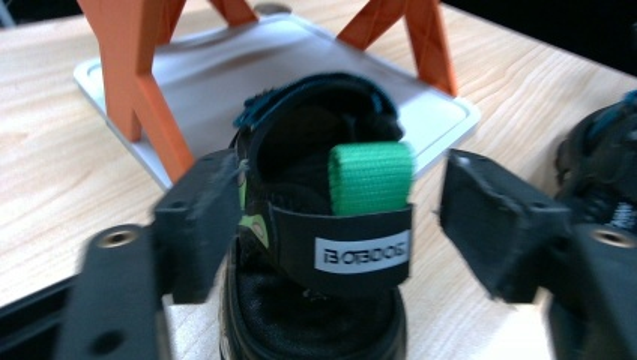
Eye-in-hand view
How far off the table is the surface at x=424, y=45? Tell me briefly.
It's 4.5 cm up.
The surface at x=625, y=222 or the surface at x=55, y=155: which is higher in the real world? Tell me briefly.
It's the surface at x=625, y=222.
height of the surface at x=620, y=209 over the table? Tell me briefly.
Its height is 3.3 cm.
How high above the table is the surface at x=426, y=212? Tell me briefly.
It's 0.0 cm up.
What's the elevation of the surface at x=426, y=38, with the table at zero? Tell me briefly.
It's 5.2 cm up.
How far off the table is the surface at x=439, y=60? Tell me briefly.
Its height is 3.9 cm.
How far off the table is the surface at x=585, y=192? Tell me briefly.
It's 3.4 cm up.
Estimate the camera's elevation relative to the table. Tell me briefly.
It's 16.2 cm up.
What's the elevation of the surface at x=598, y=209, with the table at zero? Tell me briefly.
Its height is 3.3 cm.
